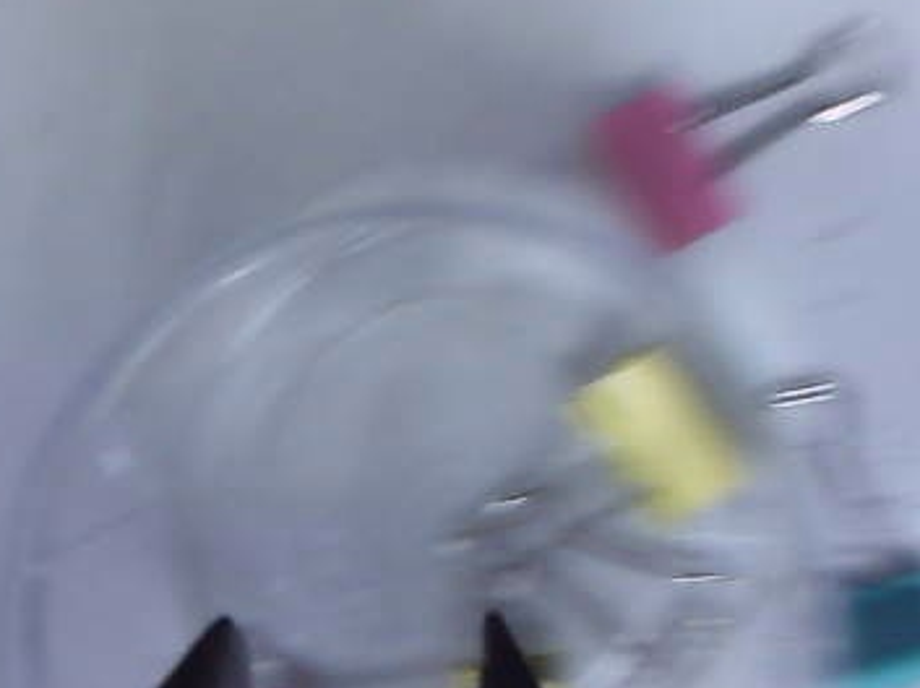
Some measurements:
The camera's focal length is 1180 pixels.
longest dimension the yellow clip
2.8 centimeters

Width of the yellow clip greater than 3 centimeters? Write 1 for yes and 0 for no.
0

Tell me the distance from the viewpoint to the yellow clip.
19.3 centimeters

